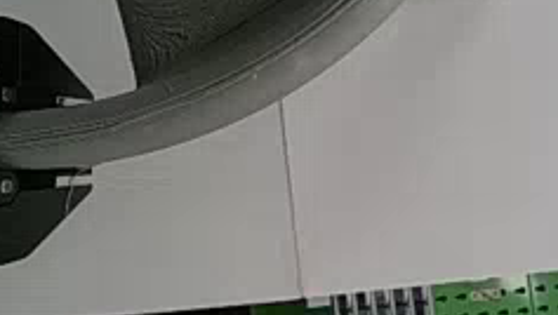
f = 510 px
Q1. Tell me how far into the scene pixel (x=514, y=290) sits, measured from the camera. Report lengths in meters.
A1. The depth is 1.237 m.

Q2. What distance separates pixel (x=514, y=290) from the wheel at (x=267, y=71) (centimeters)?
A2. About 131.4 cm apart.

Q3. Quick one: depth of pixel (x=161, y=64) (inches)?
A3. Close to 5.2 in.

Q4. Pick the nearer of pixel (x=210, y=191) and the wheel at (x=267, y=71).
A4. Pretty sure it's the wheel at (x=267, y=71).

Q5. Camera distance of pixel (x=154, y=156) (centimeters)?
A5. It's 45.4 cm away.

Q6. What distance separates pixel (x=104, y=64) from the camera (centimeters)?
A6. Around 46.3 cm.

